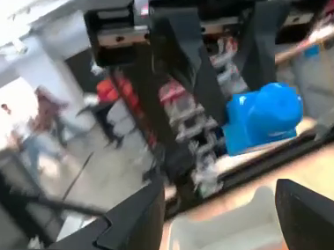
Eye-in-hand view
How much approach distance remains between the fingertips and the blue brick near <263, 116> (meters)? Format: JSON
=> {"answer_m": 0.053}
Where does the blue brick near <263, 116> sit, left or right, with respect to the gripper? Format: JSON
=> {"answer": "right"}
